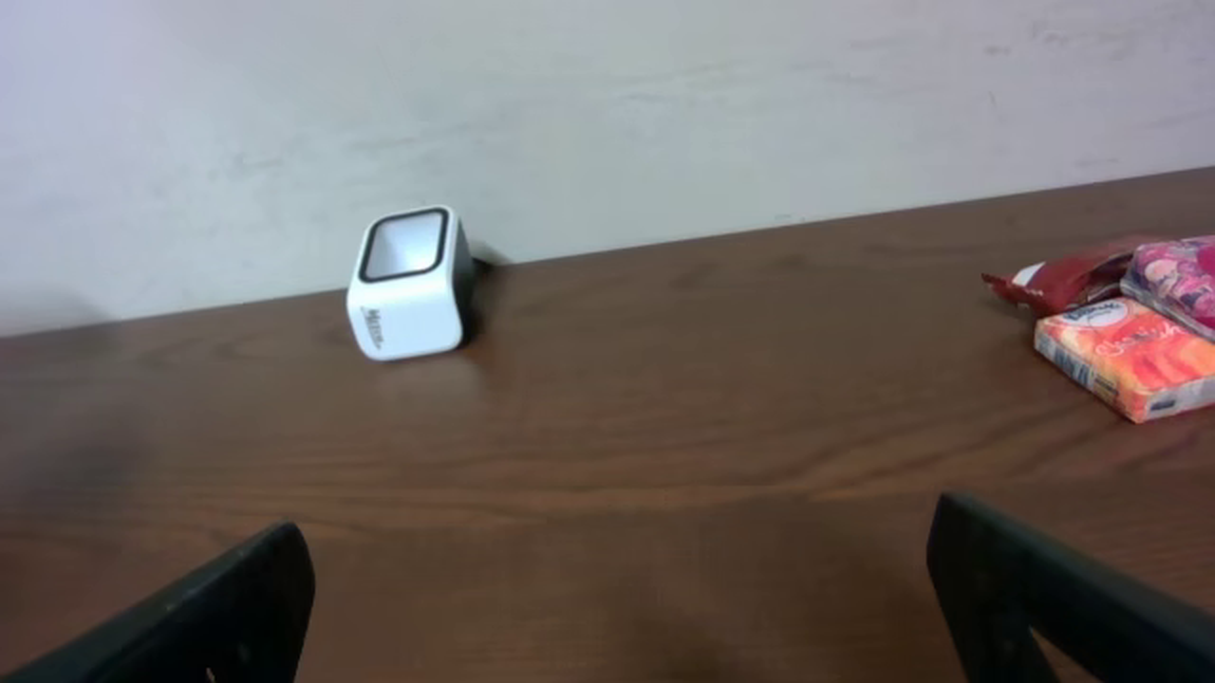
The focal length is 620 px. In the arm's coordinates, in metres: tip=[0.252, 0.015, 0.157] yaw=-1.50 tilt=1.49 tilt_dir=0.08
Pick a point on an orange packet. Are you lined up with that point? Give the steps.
Orange packet: at (1132, 357)
Where the gripper would land if it went straight down: below the image
Error right in the image ≈ 0.257 m
Error up in the image ≈ 0.210 m
Image right, in the arm's axes = (cos(yaw), sin(yaw)) = (cos(-1.50), sin(-1.50)) = (0.071, -0.997)
Image up, in the arm's axes = (-sin(yaw), cos(yaw)) = (0.997, 0.071)
Move = error right × image right + error up × image up = 0.257 × (0.071, -0.997) + 0.210 × (0.997, 0.071) = (0.228, -0.241) m
Goal = tip + move = (0.252, 0.015) + (0.228, -0.241) = (0.480, -0.226) m
Length of the move = √(0.228² + (-0.241)²) = 0.332 m
Lined up (within 0.02 m)? 0.332 ≥ 0.02, so no
